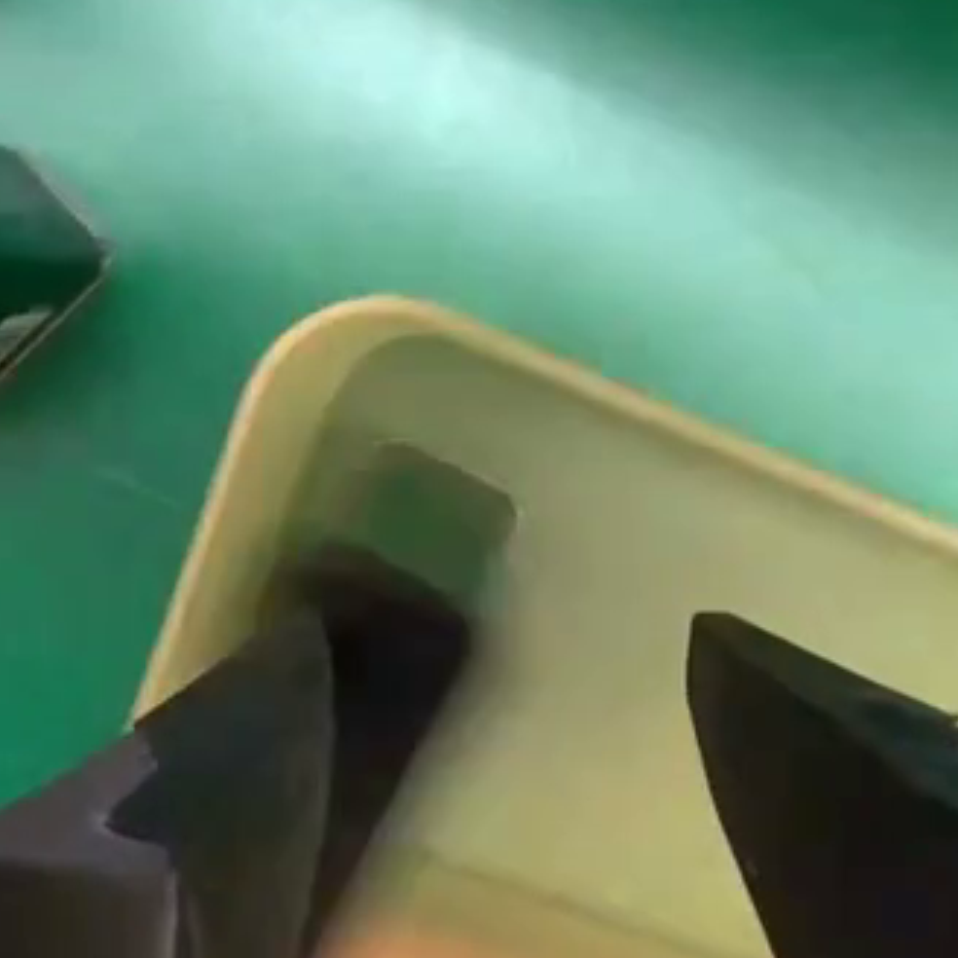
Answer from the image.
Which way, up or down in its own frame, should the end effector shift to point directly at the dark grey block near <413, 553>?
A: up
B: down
B
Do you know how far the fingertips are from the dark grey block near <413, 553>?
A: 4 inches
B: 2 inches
A
